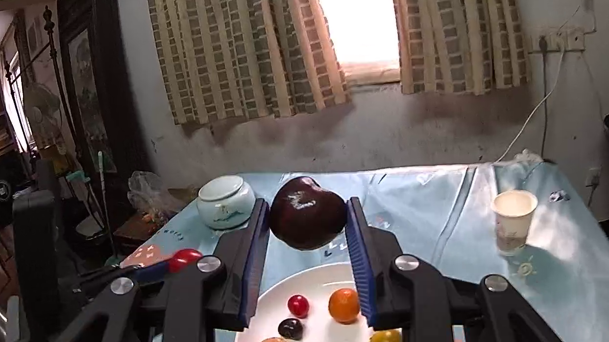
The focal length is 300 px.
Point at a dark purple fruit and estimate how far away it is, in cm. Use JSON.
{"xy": [307, 220], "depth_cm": 11.4}
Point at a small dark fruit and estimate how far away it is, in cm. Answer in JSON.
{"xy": [289, 329], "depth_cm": 32.1}
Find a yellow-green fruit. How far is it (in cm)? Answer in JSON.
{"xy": [384, 341], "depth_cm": 26.7}
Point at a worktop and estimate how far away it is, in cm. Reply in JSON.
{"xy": [552, 252], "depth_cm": 31.1}
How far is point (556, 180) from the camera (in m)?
0.454
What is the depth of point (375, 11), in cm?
102.2
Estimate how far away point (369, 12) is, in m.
1.030
